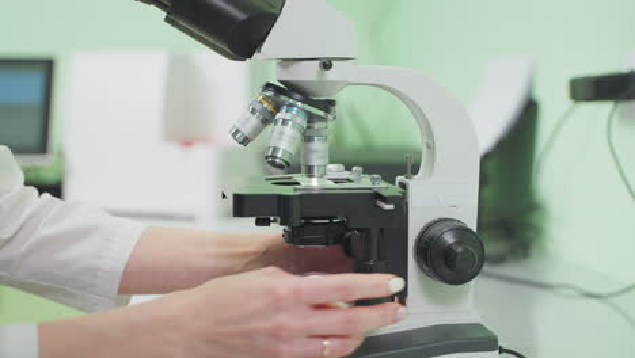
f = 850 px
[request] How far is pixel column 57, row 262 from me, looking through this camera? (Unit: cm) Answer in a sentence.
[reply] The estimated depth of pixel column 57, row 262 from the camera is 64.3 centimetres.
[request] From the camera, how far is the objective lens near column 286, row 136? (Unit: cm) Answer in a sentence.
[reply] Along the camera's viewing axis, the objective lens near column 286, row 136 is 53.1 centimetres out.
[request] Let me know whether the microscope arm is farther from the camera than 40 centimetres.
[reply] yes
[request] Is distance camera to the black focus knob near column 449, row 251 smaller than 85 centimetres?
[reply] yes
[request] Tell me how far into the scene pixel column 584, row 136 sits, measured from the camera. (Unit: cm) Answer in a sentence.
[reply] The distance between the camera and pixel column 584, row 136 comes out to 82.5 centimetres.
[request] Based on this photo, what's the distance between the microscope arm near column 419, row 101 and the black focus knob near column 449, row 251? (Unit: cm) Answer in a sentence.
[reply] The microscope arm near column 419, row 101 and the black focus knob near column 449, row 251 sit about 10.3 centimetres from each other.
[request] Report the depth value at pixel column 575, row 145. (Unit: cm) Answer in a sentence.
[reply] Pixel column 575, row 145 has a depth from the camera of 83.8 centimetres.
